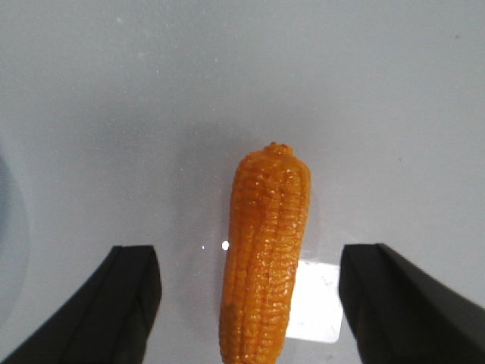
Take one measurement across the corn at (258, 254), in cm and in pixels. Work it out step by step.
Real span ≈ 3.6 cm
Edges: (228, 251), (298, 258)
Span in the image = √((298 - 228)² + (258 - 251)²) = 70 px
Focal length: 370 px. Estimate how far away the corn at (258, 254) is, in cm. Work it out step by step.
Depth = focal length · real span / span in the image = 370 · 3.6 / 70 = 19.0 cm
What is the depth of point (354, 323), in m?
0.099
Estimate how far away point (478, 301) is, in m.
0.231
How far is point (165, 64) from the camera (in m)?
0.232
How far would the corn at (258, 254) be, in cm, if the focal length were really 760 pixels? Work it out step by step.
Depth = focal length · real span / span in the image = 760 · 3.6 / 70 = 39.1 cm
